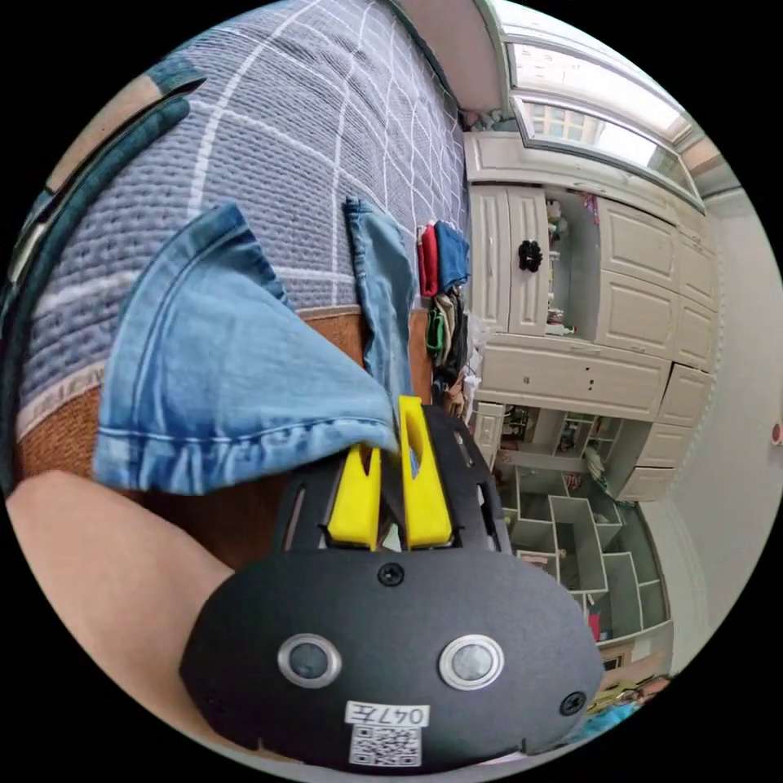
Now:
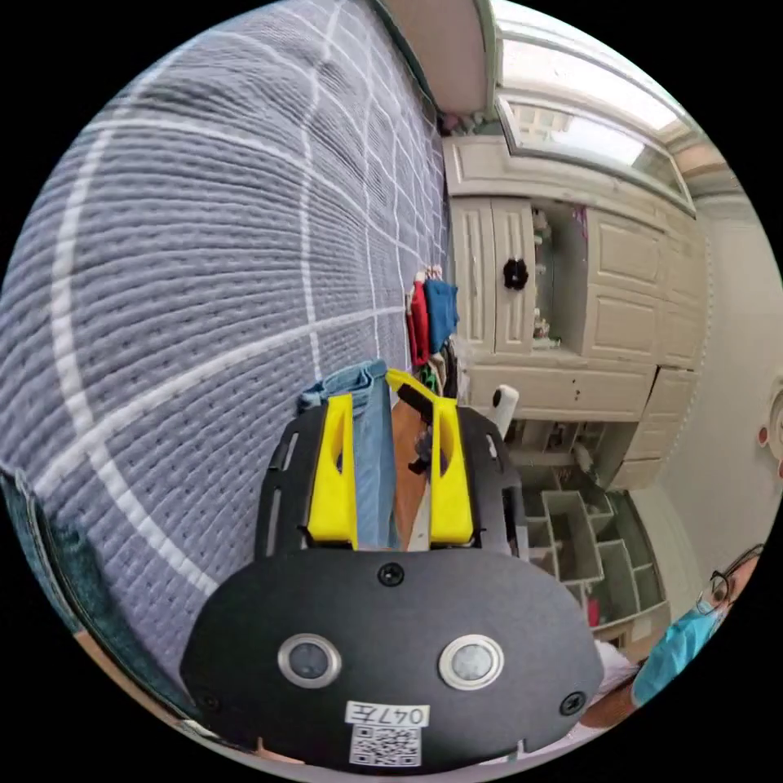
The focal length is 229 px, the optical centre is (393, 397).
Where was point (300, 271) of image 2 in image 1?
[334, 137]
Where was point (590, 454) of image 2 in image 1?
[601, 461]
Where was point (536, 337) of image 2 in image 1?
[550, 322]
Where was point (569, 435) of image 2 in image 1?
[581, 438]
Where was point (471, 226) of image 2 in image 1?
[488, 210]
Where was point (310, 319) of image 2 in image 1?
[334, 162]
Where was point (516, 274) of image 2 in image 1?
[530, 255]
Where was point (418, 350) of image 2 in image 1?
[427, 282]
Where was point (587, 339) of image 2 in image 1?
[601, 326]
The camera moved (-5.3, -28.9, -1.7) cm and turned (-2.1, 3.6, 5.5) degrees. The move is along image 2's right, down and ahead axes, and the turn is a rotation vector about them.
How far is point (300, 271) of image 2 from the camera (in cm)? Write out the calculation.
Match in image 1: (334, 137)
Lens distortion: too large to triangulate
Depth ≈ 20.9 cm
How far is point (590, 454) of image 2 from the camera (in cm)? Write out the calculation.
Match in image 1: (601, 461)
Lens distortion: too large to triangulate
Depth ≈ 226.0 cm
